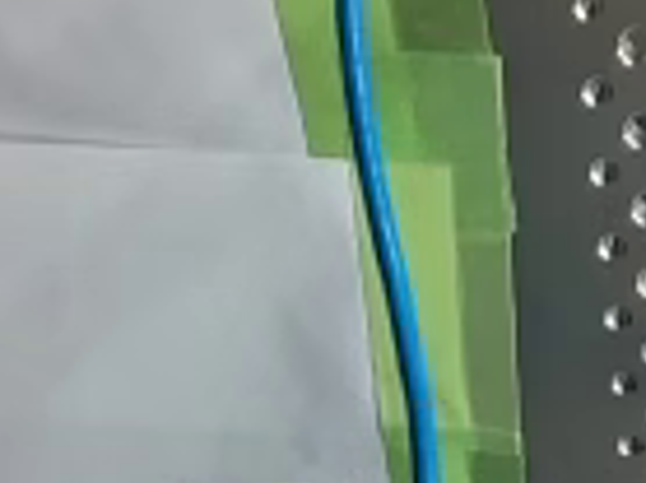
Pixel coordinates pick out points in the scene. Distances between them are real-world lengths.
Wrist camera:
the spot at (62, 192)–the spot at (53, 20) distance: 49 mm
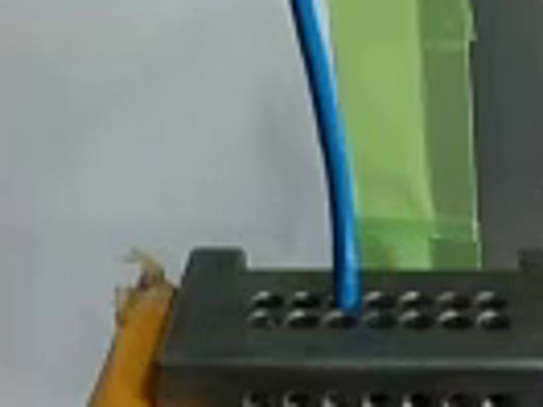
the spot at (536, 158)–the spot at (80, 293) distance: 188 mm
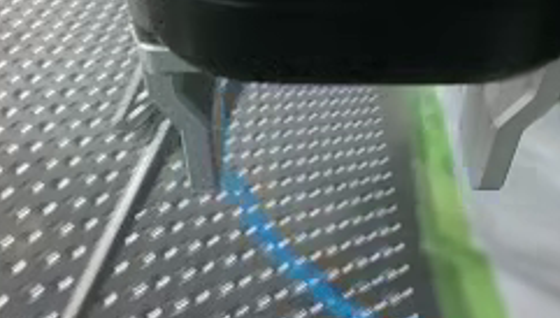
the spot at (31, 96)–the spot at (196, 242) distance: 126 mm
